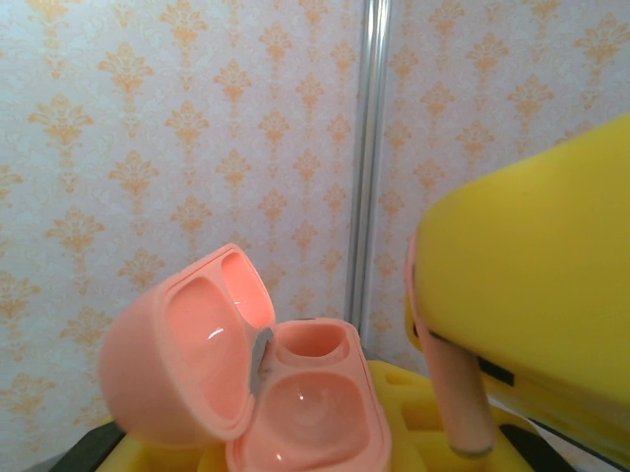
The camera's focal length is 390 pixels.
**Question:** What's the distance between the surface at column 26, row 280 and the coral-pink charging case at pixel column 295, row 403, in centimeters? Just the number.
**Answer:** 47.3

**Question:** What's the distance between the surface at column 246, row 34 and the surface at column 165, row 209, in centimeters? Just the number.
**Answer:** 26.7

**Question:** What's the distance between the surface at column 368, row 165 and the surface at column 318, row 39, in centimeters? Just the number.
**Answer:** 23.2

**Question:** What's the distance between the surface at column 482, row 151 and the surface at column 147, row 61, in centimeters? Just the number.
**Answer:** 48.2

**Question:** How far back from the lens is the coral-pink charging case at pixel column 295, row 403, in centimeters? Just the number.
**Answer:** 6.8

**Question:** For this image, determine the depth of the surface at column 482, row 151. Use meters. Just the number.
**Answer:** 0.588

